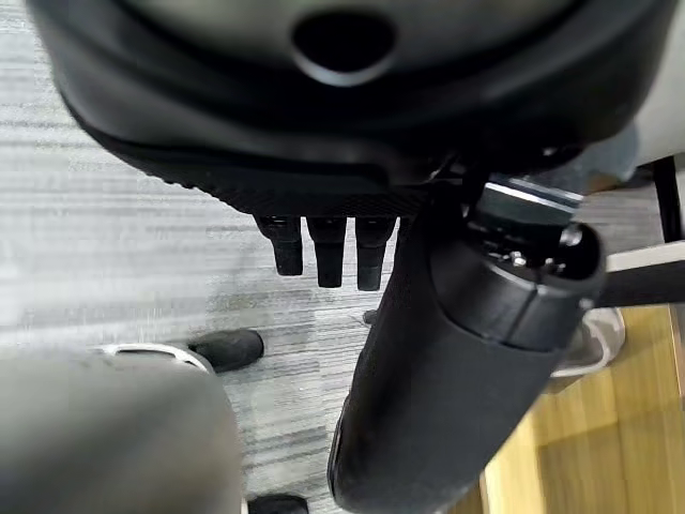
Operator: Now determine: the spot at (x=645, y=450) or the spot at (x=404, y=451), which is farther from the camera?
1: the spot at (x=404, y=451)
2: the spot at (x=645, y=450)
Robot: 2
Operator: Now determine: the spot at (x=118, y=254) or the spot at (x=604, y=393), which is farther from the camera?
1: the spot at (x=118, y=254)
2: the spot at (x=604, y=393)
Robot: 1
Operator: Now determine: the spot at (x=51, y=116) or the spot at (x=131, y=407), which is farther from the camera?
1: the spot at (x=51, y=116)
2: the spot at (x=131, y=407)
Robot: 1
Operator: How much distance separates the camera from the spot at (x=201, y=320)?
1: 992 mm
2: 535 mm
Robot: 2
Operator: Taking depth into account, what's the distance between the spot at (x=118, y=254) and the spot at (x=645, y=450)?
1: 792 mm
2: 1226 mm
Robot: 1
